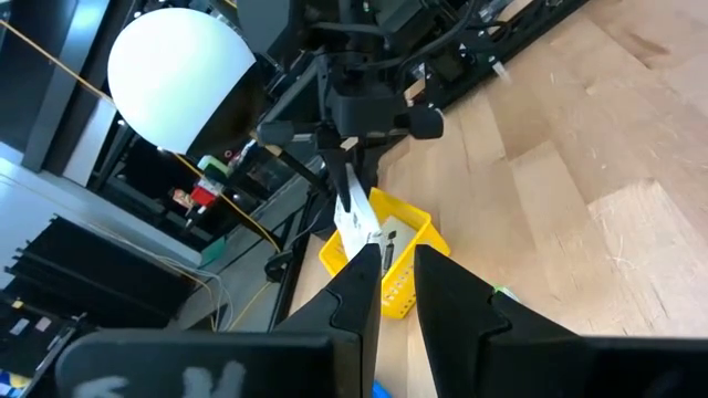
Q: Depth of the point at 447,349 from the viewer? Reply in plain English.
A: The point at 447,349 is at a depth of 76 mm.
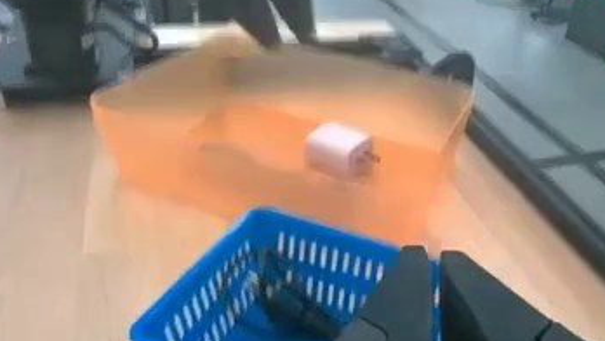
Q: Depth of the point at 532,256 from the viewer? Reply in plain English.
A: The point at 532,256 is at a depth of 396 mm.
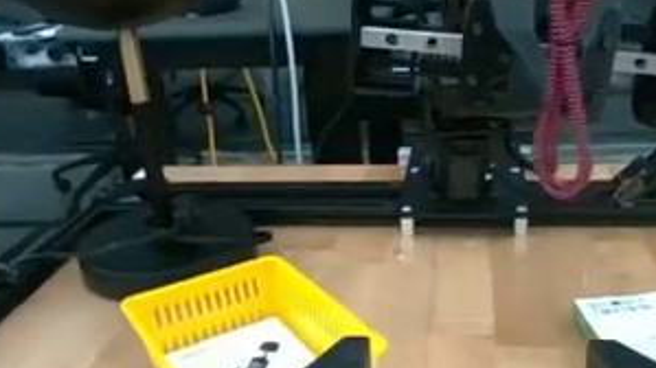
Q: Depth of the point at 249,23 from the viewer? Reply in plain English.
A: The point at 249,23 is at a depth of 1053 mm.
